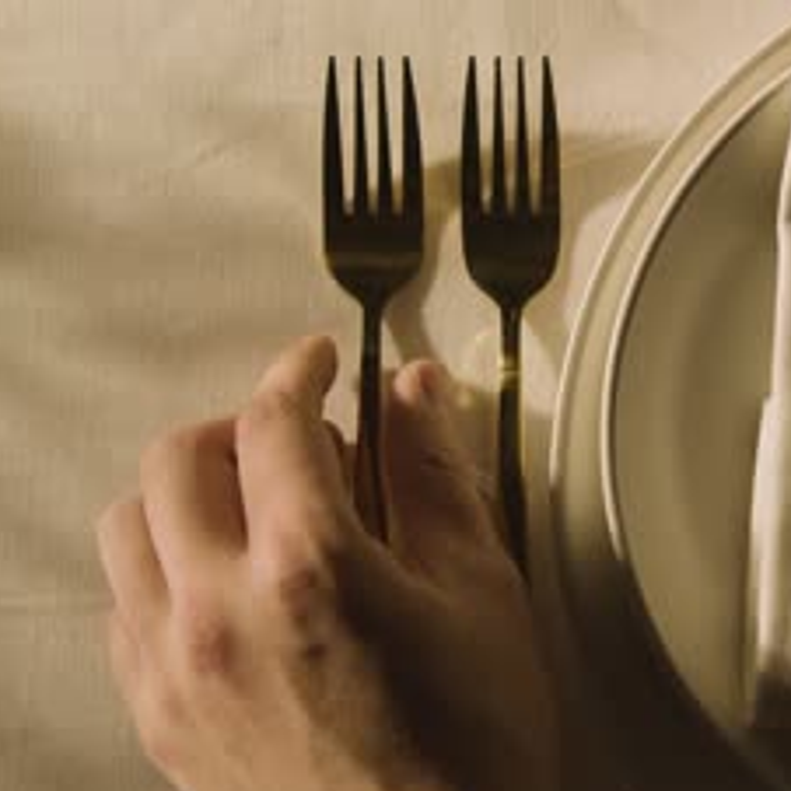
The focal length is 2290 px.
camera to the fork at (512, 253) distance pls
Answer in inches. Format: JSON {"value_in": 23.8}
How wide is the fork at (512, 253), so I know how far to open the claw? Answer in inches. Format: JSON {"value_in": 1.0}
